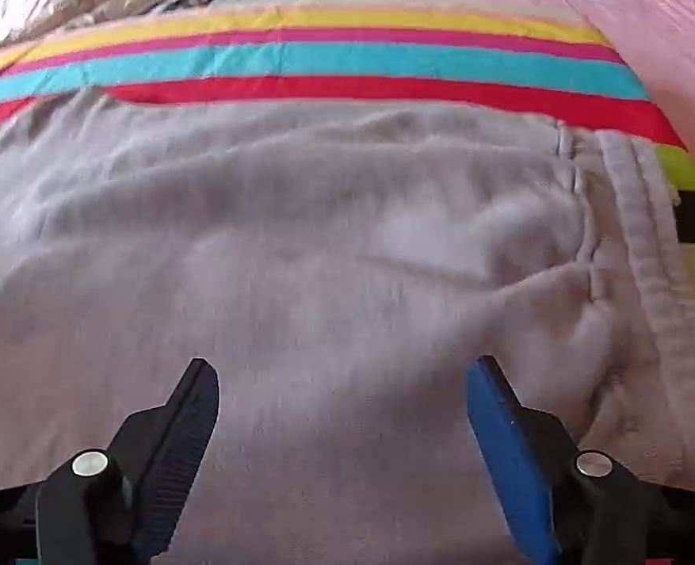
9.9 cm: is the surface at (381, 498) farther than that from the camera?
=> yes
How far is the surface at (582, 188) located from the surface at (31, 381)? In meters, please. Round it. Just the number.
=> 0.24
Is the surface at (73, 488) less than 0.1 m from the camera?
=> yes
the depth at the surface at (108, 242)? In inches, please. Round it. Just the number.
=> 8
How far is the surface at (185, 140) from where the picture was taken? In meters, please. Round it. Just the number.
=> 0.25
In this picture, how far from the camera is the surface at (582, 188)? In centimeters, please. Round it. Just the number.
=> 19
